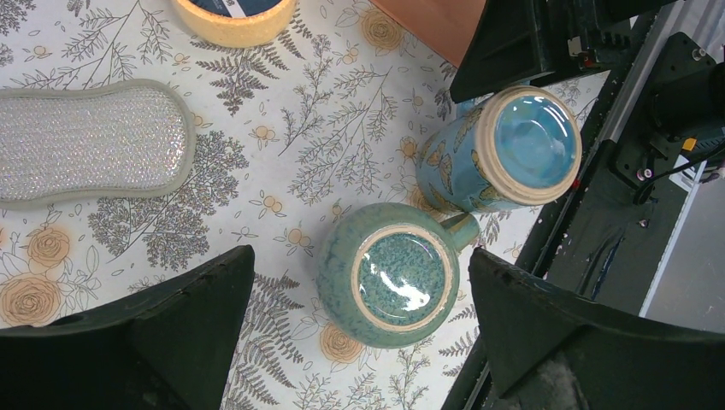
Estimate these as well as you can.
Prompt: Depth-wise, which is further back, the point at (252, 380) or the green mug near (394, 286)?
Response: The point at (252, 380).

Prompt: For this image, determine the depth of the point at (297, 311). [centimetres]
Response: 31.2 centimetres.

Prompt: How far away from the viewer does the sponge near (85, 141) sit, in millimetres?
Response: 271 millimetres.

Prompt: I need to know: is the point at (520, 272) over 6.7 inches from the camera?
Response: No.

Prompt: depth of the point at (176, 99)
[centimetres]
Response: 28.8 centimetres.

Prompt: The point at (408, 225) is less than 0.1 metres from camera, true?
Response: No.

